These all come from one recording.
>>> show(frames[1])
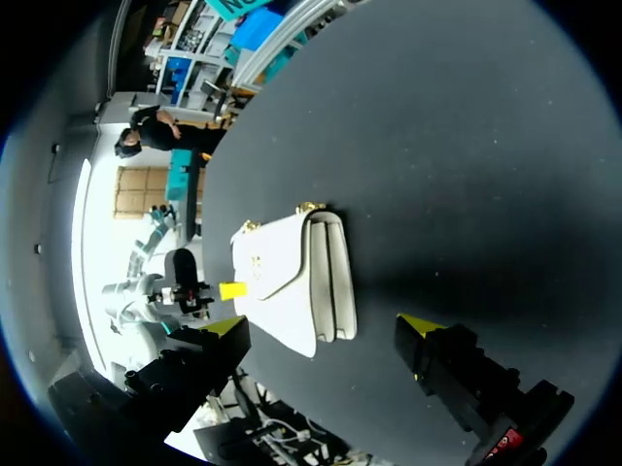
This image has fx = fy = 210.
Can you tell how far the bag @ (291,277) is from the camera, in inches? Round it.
7
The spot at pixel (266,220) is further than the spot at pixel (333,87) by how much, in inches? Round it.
4
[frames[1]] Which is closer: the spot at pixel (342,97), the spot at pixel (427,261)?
spot at pixel (427,261)
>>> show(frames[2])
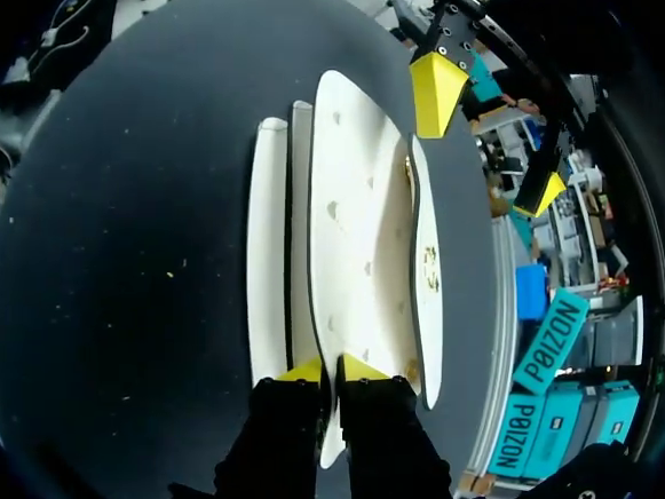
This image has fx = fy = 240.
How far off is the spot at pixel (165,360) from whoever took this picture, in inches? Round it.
4
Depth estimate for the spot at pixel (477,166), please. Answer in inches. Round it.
20
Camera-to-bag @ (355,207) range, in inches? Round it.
5
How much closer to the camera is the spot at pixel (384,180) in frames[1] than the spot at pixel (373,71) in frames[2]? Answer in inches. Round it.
4
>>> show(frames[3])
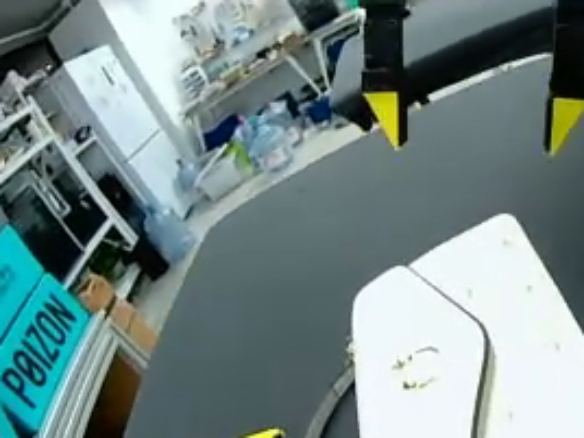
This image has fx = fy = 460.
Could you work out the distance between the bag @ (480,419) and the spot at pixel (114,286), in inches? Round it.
157
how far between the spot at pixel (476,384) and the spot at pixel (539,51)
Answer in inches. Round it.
42
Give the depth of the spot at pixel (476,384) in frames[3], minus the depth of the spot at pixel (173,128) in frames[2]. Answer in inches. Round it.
3
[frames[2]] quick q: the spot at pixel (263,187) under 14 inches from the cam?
yes
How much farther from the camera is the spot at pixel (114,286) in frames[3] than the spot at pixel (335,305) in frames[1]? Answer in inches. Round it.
141
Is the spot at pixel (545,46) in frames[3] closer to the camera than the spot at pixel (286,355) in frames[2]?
no
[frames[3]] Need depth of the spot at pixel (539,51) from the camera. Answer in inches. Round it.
38
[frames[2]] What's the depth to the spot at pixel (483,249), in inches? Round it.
16
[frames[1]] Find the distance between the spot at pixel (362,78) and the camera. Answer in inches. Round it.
7
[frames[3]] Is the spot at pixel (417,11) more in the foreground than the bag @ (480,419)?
no
